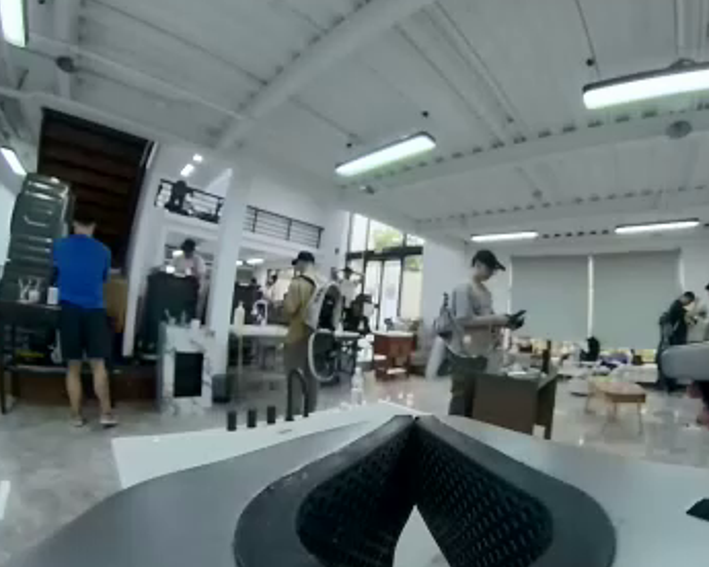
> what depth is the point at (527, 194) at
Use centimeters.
About 363.5cm
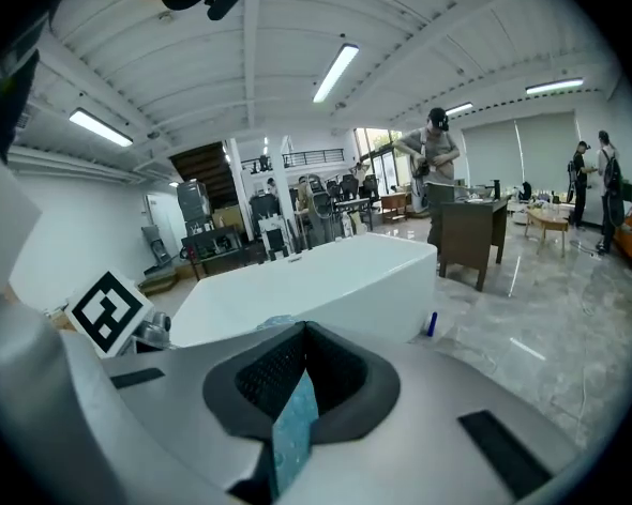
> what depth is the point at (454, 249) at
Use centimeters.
About 124.7cm
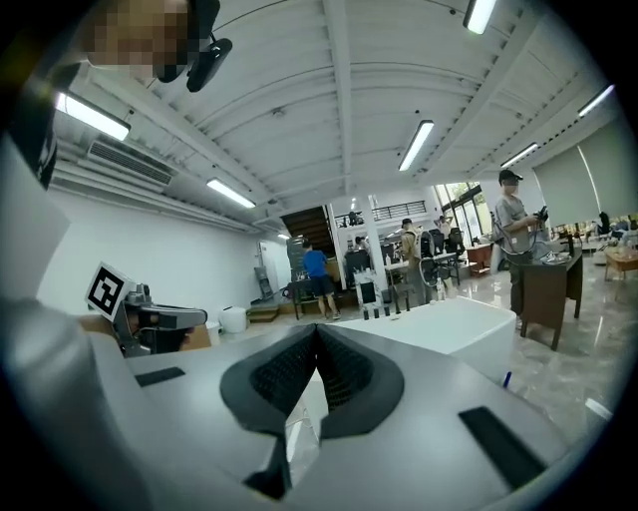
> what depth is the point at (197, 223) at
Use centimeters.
About 271.9cm
